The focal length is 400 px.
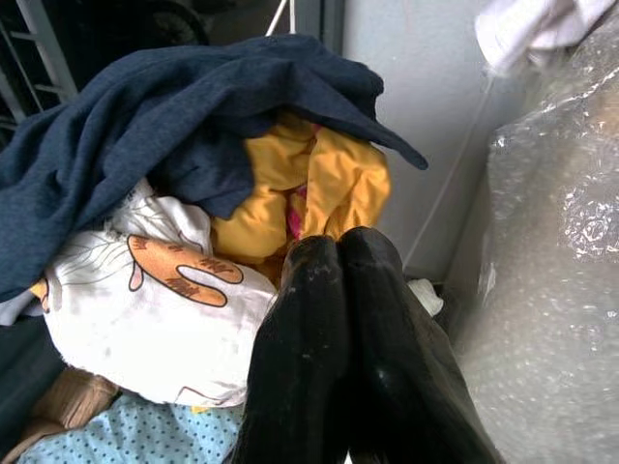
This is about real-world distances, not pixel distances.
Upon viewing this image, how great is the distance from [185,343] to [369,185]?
16.2 centimetres

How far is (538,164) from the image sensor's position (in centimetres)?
24.6

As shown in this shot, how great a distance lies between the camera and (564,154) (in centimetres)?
23.0

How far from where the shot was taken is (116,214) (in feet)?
0.76

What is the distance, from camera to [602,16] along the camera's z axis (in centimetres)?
22.4

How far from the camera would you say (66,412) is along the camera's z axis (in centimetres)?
23.2

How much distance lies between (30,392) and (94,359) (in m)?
0.05

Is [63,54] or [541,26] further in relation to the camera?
[63,54]

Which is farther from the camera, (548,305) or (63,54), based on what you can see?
(63,54)

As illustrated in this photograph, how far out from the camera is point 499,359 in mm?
321

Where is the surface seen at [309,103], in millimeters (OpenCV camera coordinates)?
(-2, -80, 252)

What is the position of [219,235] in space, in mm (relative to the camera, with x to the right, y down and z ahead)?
(-62, 4, 257)

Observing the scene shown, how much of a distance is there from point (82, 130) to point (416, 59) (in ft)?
2.21

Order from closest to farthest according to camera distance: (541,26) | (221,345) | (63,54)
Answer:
(221,345), (541,26), (63,54)

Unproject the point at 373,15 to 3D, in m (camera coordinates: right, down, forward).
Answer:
(0.111, -0.393, 0.727)

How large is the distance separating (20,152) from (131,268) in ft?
0.36

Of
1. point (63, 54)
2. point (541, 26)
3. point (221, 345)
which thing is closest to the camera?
point (221, 345)

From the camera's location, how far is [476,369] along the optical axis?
1.133 feet

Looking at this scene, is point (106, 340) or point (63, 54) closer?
point (106, 340)

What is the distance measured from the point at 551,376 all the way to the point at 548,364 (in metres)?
0.01

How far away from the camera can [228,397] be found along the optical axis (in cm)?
22.5

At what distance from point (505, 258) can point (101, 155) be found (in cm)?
27.7

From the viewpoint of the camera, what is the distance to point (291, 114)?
0.27 meters
